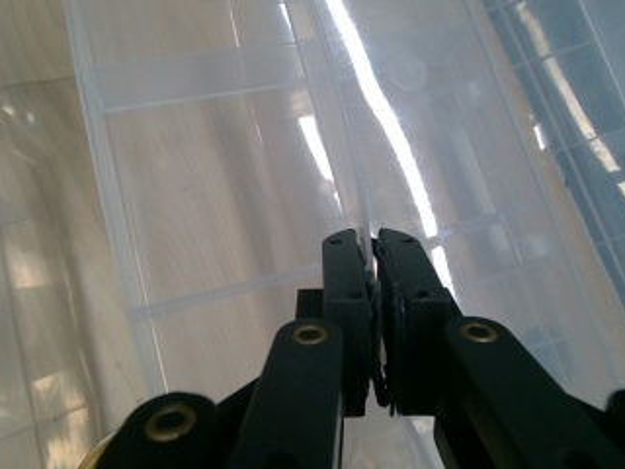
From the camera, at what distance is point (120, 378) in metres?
0.26

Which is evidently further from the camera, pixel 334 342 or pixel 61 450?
pixel 61 450

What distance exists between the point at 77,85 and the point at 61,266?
0.12 metres

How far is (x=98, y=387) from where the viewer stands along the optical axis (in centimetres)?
25.3

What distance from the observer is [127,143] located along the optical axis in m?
0.29

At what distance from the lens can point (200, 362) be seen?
0.27 metres

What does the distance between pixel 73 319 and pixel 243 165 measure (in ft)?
0.47

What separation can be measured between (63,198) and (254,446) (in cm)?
27.7

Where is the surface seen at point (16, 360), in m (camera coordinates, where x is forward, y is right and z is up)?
(0.250, -0.170, -0.072)

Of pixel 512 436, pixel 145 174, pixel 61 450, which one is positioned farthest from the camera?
pixel 145 174

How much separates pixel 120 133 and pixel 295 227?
136mm

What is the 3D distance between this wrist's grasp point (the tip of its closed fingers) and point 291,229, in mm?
184

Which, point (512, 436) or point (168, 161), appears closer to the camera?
point (512, 436)

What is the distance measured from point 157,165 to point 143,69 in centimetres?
7.3

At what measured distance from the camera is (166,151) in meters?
0.30

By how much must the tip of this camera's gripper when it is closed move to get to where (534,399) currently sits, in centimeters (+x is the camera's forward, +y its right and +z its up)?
(-5.7, 1.6, -1.5)

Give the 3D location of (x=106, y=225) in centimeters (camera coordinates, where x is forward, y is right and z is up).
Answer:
(27.3, -13.0, 0.6)

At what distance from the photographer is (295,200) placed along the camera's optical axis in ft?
0.98

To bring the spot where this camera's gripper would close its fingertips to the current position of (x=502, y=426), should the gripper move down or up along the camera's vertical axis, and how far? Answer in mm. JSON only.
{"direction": "down", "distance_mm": 17}

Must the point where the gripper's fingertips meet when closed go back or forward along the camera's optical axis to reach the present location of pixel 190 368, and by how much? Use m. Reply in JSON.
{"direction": "forward", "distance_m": 0.151}

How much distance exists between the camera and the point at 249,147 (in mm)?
304

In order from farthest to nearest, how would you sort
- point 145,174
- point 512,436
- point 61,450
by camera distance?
point 145,174
point 61,450
point 512,436

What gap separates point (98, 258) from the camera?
0.27m

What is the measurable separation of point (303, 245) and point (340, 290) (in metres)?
0.21

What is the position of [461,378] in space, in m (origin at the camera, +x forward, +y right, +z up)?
(0.063, 0.023, -0.022)

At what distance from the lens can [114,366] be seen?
0.26m

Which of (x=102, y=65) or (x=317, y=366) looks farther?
(x=102, y=65)
